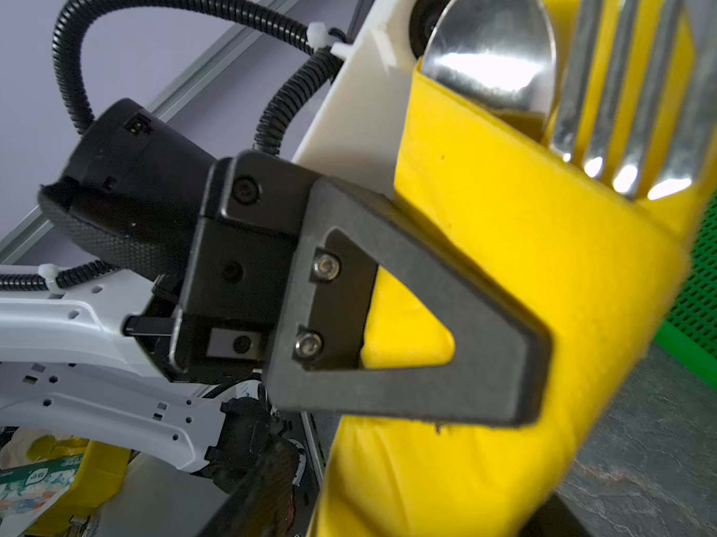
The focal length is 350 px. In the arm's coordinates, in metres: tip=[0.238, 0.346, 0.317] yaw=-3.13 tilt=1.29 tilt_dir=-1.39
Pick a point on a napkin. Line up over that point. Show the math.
Napkin: at (534, 238)
Where the gripper would land: (388, 467)
Error right in the image ≈ 0.054 m
Error up in the image ≈ 0.014 m
Image right, in the arm's axes = (cos(yaw), sin(yaw)) = (cos(-3.13), sin(-3.13)) = (-1.000, -0.012)
Image up, in the arm's axes = (-sin(yaw), cos(yaw)) = (0.012, -1.000)
Move = error right * image right + error up * image up = 0.054 * (-1.000, -0.012) + 0.014 * (0.012, -1.000) = (-0.054, -0.015) m
New position = tip + move = (0.238, 0.346) + (-0.054, -0.015) = (0.184, 0.331) m
Length of the move = sqrt((-0.054)^2 + (-0.015)^2) = 0.056 m
Already lined up (within 0.02 m)? 0.056 >= 0.02, so no
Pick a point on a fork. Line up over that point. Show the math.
Fork: at (657, 67)
Where the gripper would land: (388, 467)
Error right in the image ≈ 0.078 m
Error up in the image ≈ 0.024 m
Image right, in the arm's axes = (cos(yaw), sin(yaw)) = (cos(-3.13), sin(-3.13)) = (-1.000, -0.012)
Image up, in the arm's axes = (-sin(yaw), cos(yaw)) = (0.012, -1.000)
Move = error right * image right + error up * image up = 0.078 * (-1.000, -0.012) + 0.024 * (0.012, -1.000) = (-0.078, -0.025) m
New position = tip + move = (0.238, 0.346) + (-0.078, -0.025) = (0.160, 0.321) m
Length of the move = sqrt((-0.078)^2 + (-0.025)^2) = 0.082 m
Already lined up (within 0.02 m)? 0.082 >= 0.02, so no
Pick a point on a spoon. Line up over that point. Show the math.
Spoon: at (491, 39)
Where the gripper would land: (388, 467)
Error right in the image ≈ 0.062 m
Error up in the image ≈ 0.053 m
Image right, in the arm's axes = (cos(yaw), sin(yaw)) = (cos(-3.13), sin(-3.13)) = (-1.000, -0.012)
Image up, in the arm's axes = (-sin(yaw), cos(yaw)) = (0.012, -1.000)
Move = error right * image right + error up * image up = 0.062 * (-1.000, -0.012) + 0.053 * (0.012, -1.000) = (-0.061, -0.054) m
New position = tip + move = (0.238, 0.346) + (-0.061, -0.054) = (0.177, 0.292) m
Length of the move = sqrt((-0.061)^2 + (-0.054)^2) = 0.081 m
Already lined up (within 0.02 m)? 0.081 >= 0.02, so no
